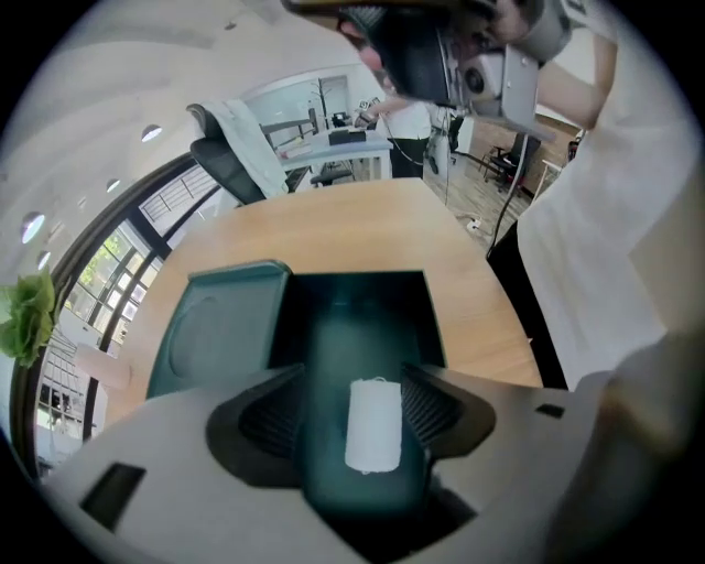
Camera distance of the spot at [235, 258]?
28 centimeters
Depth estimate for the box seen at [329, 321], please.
18 centimeters
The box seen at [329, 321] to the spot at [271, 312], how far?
7 centimeters
